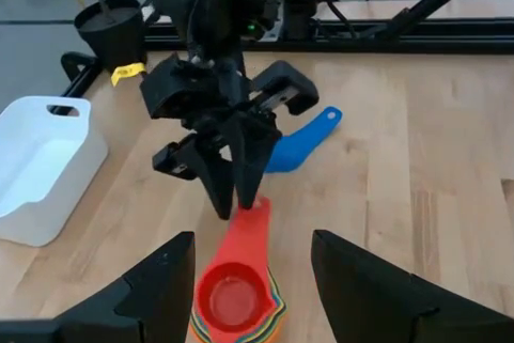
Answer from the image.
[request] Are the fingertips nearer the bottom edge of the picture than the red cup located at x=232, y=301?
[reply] No.
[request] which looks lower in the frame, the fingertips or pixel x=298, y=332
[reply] In the frame, pixel x=298, y=332 appears lower than the fingertips.
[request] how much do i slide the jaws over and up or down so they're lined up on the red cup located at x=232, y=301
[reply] Go 3 millimeters to the left and 136 millimeters down.
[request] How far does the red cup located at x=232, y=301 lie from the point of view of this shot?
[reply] I'd estimate 293 millimeters.
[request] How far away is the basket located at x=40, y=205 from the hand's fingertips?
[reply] Close to 359 millimeters.
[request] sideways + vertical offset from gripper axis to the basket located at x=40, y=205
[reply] To center the basket located at x=40, y=205 on the tool axis, the gripper moves 221 millimeters to the left and 99 millimeters down.
